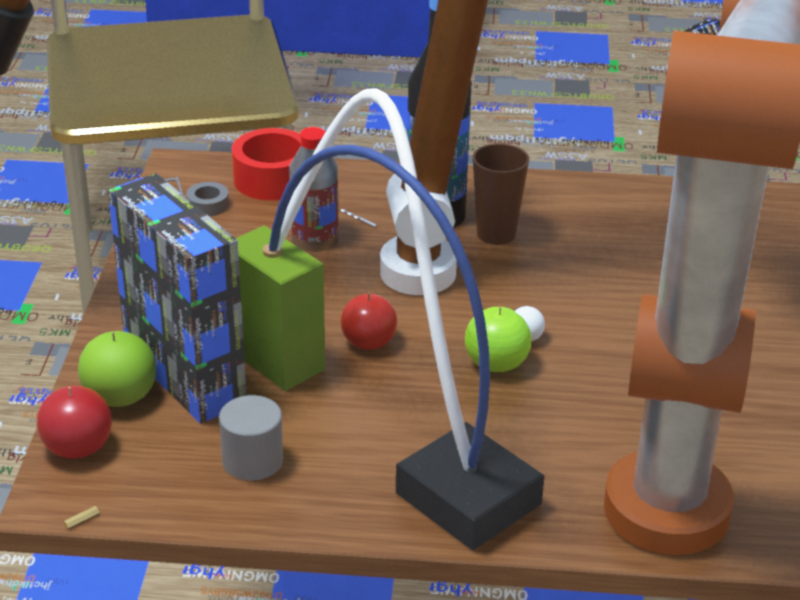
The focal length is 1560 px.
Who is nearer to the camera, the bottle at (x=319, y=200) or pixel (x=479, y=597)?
the bottle at (x=319, y=200)
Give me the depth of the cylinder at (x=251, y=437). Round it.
5 ft
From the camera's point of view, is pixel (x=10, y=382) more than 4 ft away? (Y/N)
Y
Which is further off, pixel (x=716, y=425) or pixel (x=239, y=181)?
pixel (x=239, y=181)
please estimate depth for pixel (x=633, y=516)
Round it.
5 ft
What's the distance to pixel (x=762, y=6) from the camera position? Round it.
4 ft
